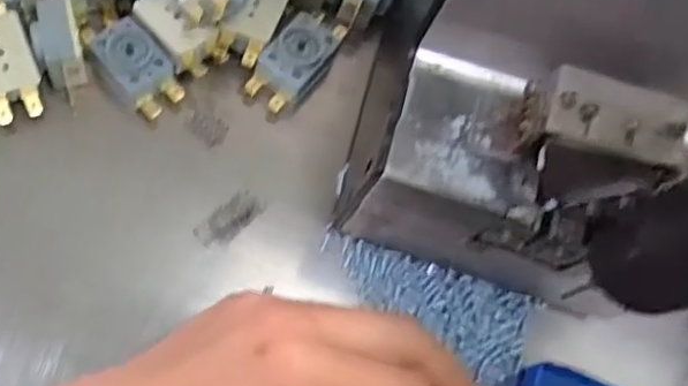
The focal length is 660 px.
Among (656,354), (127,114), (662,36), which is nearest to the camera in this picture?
(662,36)

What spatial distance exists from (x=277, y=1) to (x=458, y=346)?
0.183m

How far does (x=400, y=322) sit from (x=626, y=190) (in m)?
0.085

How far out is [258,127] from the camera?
335 millimetres

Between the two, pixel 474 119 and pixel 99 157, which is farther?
pixel 99 157

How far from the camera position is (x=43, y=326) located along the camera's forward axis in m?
0.268

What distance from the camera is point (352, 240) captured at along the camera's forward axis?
0.311 metres

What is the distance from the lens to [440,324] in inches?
12.10

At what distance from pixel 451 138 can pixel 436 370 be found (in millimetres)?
82

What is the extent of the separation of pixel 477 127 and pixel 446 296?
9.0 cm

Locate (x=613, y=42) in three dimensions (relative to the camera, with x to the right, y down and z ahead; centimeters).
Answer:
(8.4, -4.9, 24.1)

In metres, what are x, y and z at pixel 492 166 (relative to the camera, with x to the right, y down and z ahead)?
(0.050, -0.009, 0.252)

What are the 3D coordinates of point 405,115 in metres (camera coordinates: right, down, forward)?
(0.020, -0.028, 0.252)

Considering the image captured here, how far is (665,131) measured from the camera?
23.9 cm

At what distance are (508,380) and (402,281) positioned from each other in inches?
2.32

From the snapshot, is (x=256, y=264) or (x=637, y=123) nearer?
(x=637, y=123)

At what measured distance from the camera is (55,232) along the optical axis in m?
0.288

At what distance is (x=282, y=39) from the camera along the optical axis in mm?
324

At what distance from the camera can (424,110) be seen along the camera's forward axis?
0.832 ft

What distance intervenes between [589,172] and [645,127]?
21 mm

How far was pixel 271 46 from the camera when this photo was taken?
32.3 cm

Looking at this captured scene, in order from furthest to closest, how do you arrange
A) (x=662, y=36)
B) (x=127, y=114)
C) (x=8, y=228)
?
(x=127, y=114)
(x=8, y=228)
(x=662, y=36)

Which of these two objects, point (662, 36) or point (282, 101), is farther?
point (282, 101)
